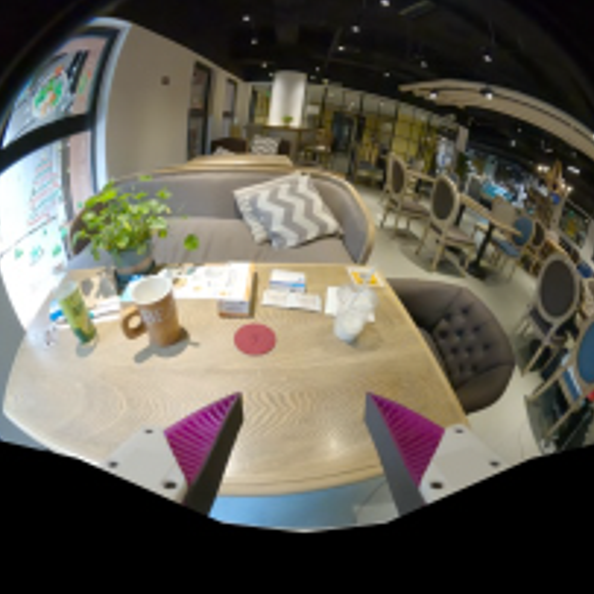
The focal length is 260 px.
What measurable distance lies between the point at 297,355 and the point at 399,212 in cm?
287.2

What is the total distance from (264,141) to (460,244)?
121.94 inches

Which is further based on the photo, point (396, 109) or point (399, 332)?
point (396, 109)

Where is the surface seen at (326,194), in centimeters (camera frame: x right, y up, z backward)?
(17.5, 62.8, -147.4)

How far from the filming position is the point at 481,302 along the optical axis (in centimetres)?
83.6

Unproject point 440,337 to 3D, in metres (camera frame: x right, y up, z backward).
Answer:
(0.606, -0.173, -0.953)

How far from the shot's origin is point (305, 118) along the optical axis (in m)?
4.585

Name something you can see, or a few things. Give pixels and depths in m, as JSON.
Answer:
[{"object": "leafy potted plant", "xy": [124, 226], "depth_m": 0.515}, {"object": "armchair", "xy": [469, 340], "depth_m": 0.803}, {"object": "tan mug", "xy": [156, 311], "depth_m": 0.426}, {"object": "white box", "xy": [238, 291], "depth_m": 0.583}, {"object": "wooden table", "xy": [285, 405], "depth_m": 0.428}, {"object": "red round coaster", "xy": [256, 340], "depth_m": 0.539}]

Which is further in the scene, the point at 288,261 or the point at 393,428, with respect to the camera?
the point at 288,261

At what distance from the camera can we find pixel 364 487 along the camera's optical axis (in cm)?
30.9

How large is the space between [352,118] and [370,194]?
2.168m

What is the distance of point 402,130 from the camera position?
197.55 inches

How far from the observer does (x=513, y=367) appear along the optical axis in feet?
1.930

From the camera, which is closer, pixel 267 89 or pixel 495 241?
pixel 495 241

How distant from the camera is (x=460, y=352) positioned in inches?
32.59

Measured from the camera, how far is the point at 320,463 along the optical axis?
34.5 centimetres

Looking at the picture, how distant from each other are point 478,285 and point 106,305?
322.0 cm

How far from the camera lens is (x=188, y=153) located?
319.6 centimetres
